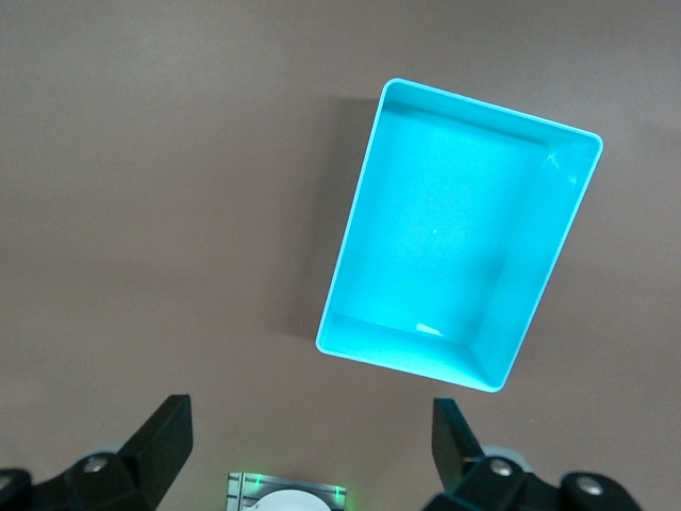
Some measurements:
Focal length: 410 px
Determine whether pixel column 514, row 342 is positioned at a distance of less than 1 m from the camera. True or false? true
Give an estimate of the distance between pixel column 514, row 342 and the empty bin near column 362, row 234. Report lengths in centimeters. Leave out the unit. 23.1
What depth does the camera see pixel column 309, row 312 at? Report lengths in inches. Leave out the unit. 23.3
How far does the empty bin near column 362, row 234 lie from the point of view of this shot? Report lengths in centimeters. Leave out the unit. 56.0
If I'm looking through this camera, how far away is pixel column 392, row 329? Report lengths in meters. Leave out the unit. 0.593
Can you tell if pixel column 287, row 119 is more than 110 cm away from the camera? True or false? false
